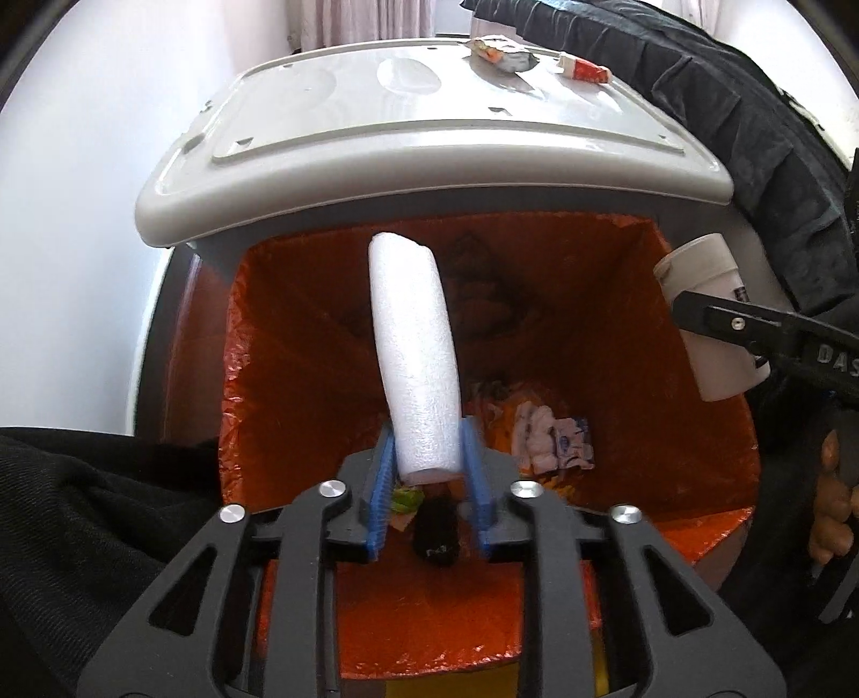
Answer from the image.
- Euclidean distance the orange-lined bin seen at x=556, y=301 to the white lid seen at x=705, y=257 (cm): 22.5
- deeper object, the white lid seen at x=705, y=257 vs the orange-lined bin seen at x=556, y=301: orange-lined bin
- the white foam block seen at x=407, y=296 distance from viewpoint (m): 0.134
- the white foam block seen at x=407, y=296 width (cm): 3.0
